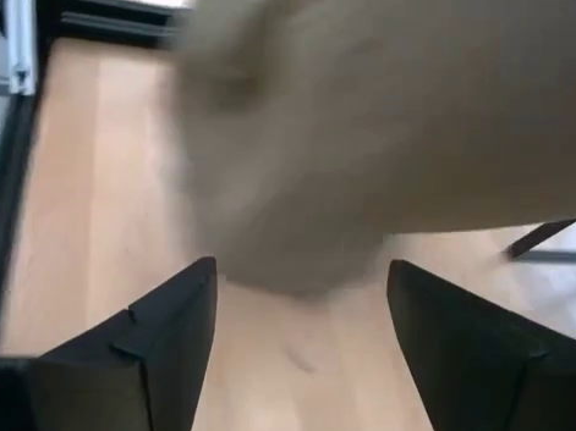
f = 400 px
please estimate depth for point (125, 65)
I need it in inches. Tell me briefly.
Maybe 17.9 in.
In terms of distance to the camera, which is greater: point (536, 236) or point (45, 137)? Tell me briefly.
Point (536, 236), by depth.
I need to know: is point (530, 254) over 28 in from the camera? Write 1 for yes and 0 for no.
0
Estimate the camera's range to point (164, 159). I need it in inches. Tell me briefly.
Close to 15.3 in.
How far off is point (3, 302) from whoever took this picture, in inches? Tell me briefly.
That's 10.4 in.
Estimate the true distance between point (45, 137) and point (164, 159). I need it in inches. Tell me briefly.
I'd say 4.3 in.
